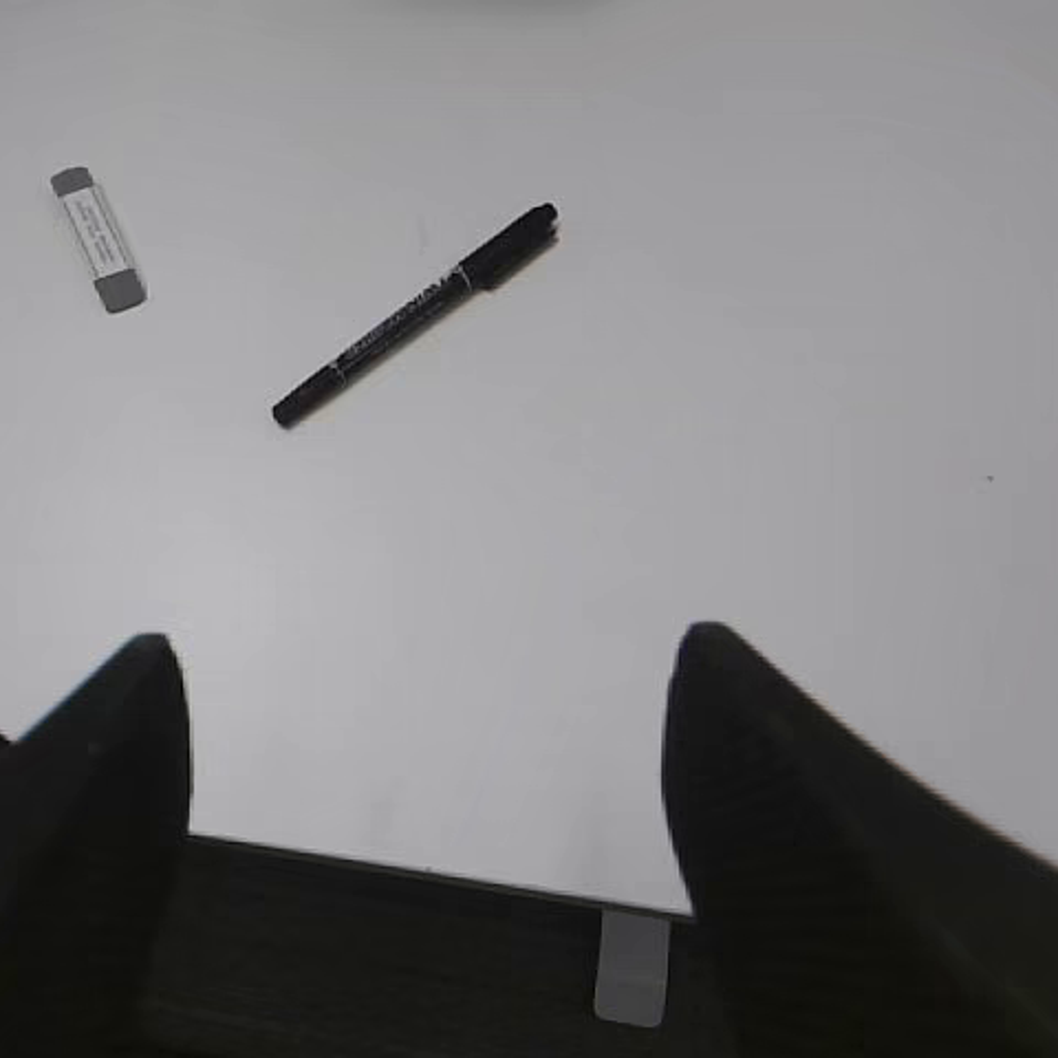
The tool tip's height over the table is 8.2 inches.
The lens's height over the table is 12.9 inches.
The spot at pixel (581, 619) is 0.0 inches above the table.
